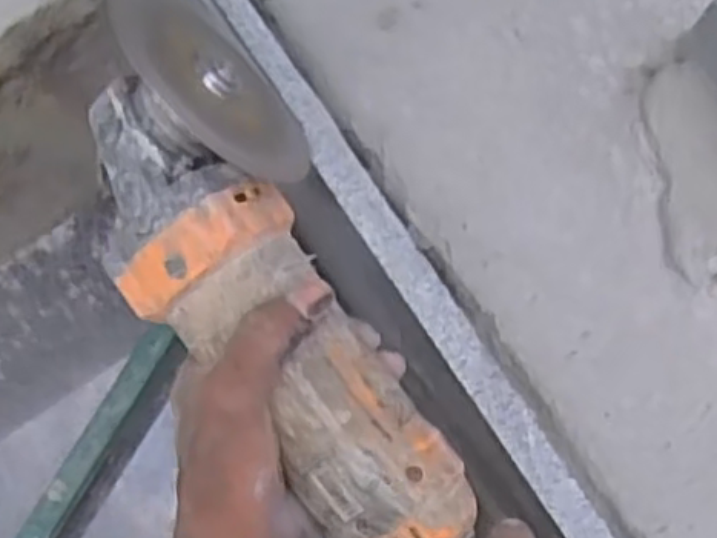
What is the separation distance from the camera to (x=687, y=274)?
1.626 feet

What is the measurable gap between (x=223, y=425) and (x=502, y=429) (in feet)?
0.44

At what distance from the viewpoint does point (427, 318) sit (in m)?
0.43

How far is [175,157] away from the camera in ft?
1.29

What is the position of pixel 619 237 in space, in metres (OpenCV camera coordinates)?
(0.133, -0.014, 0.500)

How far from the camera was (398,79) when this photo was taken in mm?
511

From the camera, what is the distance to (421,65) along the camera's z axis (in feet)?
1.68

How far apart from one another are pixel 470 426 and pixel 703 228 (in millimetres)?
168

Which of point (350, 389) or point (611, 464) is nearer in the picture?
point (350, 389)

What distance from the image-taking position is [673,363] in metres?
0.49

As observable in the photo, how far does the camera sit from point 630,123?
50.9 centimetres

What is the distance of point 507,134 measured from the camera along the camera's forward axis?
1.657 feet

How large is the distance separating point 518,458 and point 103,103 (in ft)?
0.78

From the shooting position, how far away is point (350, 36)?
516mm

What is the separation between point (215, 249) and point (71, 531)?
0.44 m

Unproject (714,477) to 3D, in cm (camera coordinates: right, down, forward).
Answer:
(17.8, 10.6, 48.0)

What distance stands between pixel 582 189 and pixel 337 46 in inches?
5.85

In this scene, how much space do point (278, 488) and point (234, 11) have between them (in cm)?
22.3

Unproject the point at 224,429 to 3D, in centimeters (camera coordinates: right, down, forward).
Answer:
(-5.2, 6.3, 36.0)
